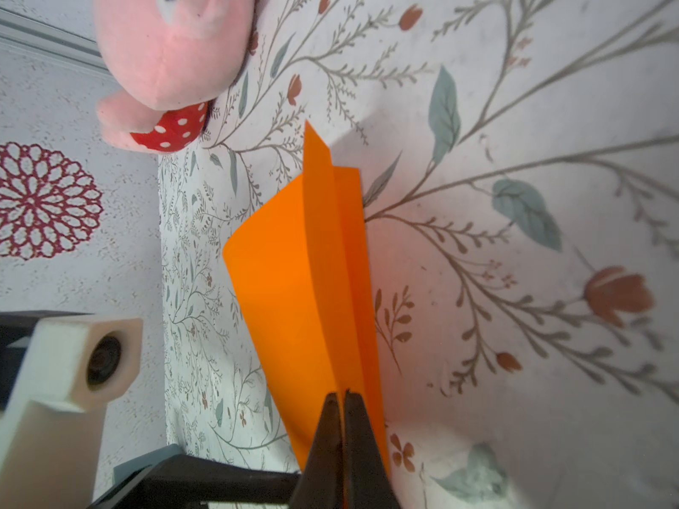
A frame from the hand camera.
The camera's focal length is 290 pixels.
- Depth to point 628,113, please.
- 6.1 centimeters.
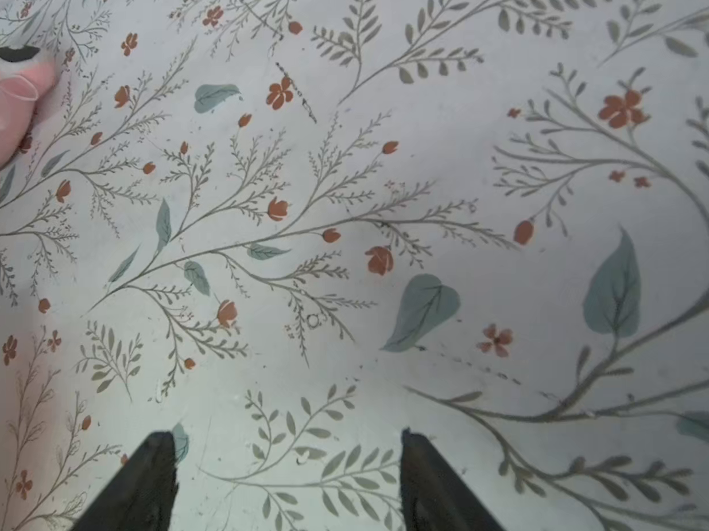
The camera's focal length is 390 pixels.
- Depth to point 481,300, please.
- 15.3 centimeters.
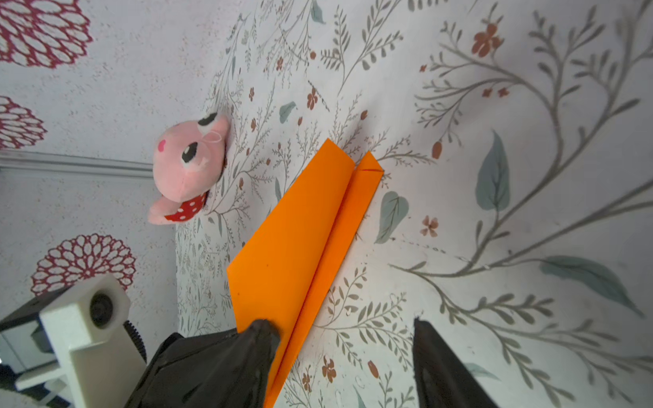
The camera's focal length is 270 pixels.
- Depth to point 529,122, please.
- 10.2 centimeters.
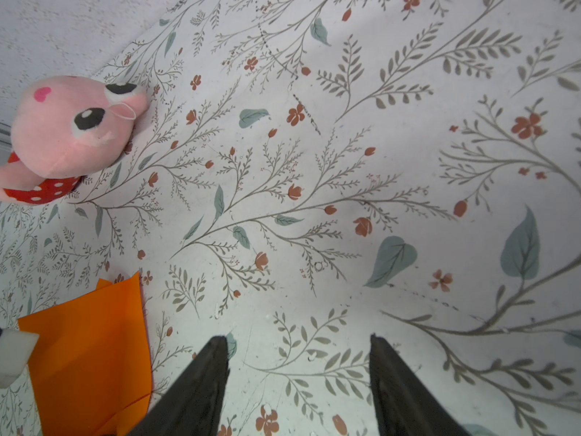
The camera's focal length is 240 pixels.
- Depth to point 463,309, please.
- 12.1 centimeters.
